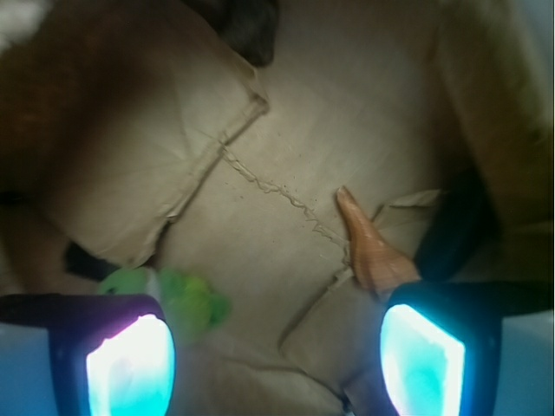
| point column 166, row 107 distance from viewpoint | 16.7 centimetres. |
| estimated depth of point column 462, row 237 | 15.2 centimetres. |
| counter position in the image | Not found. |
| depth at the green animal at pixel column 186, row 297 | 15.3 centimetres. |
